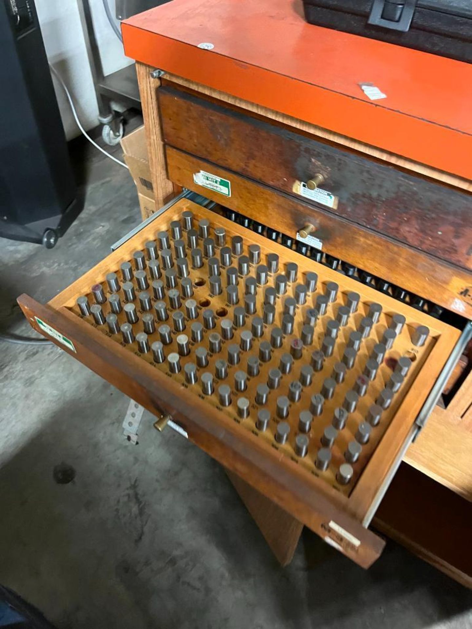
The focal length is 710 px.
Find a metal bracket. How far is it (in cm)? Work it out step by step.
Pixel: (164, 209)
Edge pixels: (110, 247), (201, 194)
Apparent span = √((201 − 110)² + (247 − 194)²) = 105 px
Physical span ≈ 15.7 cm
Depth = focal length × physical span / apparent span = 710 × 15.7 / 105 = 106.2 cm
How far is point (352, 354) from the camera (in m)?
0.838
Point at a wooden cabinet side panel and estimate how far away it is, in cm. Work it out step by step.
Pixel: (155, 136)
Edge pixels: (143, 64), (164, 204)
Apparent span = √((164 − 143)² + (204 − 64)²) = 142 px
Physical span ≈ 20.2 cm
Depth = focal length × physical span / apparent span = 710 × 20.2 / 142 = 101.0 cm
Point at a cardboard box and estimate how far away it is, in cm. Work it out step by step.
Pixel: (138, 161)
Edge pixels: (132, 132), (148, 199)
Apparent span = √((148 − 132)² + (199 − 132)²) = 69 px
Physical span ≈ 14.1 cm
Depth = focal length × physical span / apparent span = 710 × 14.1 / 69 = 145.1 cm
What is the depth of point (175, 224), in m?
0.981
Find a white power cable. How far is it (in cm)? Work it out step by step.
Pixel: (78, 120)
Edge pixels: (49, 63), (128, 169)
Apparent span = √((128 − 49)² + (169 − 63)²) = 132 px
Physical span ≈ 35.1 cm
Depth = focal length × physical span / apparent span = 710 × 35.1 / 132 = 188.8 cm
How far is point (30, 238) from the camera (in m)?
1.769
